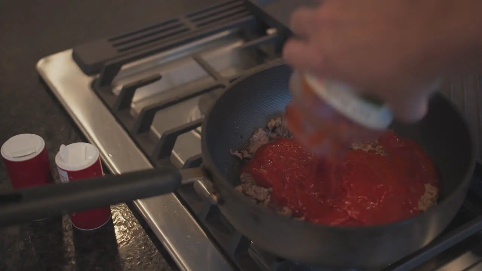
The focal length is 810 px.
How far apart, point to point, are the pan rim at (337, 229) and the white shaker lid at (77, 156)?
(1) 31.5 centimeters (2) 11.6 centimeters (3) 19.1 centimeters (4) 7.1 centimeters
(1)

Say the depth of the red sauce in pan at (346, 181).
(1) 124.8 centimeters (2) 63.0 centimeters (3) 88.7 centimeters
(3)

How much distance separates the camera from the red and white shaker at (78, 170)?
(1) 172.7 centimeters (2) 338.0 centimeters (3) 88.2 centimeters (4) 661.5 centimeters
(3)

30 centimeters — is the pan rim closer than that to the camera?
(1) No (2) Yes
(1)

